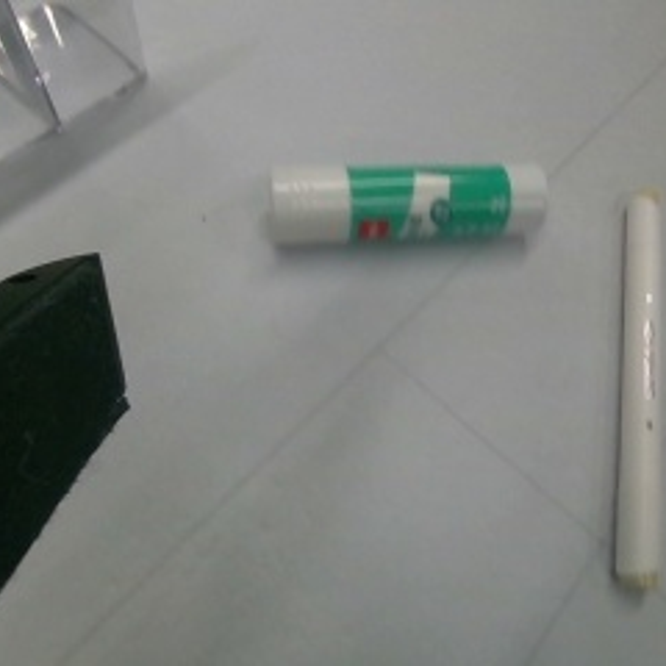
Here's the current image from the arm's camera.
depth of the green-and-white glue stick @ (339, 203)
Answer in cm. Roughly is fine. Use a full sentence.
The range from the camera to the green-and-white glue stick @ (339, 203) is 20cm.
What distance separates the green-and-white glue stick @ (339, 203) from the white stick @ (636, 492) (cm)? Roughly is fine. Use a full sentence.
In the real scene, the green-and-white glue stick @ (339, 203) and the white stick @ (636, 492) are separated by 13cm, point to point.
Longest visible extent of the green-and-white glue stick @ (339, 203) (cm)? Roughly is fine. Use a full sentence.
The true length of the green-and-white glue stick @ (339, 203), not its pixel size, is 9cm.
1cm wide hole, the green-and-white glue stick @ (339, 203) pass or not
No.
